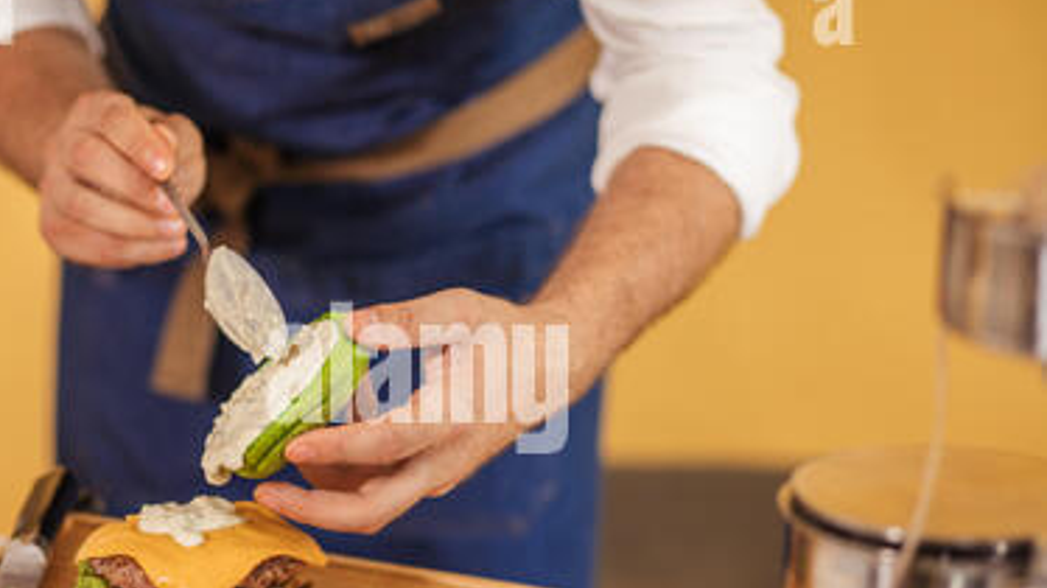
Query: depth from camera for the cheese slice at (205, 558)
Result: 124 cm
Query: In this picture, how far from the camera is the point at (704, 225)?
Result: 151 cm
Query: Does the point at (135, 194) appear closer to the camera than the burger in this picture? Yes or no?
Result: no
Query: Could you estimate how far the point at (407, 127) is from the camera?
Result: 168 cm
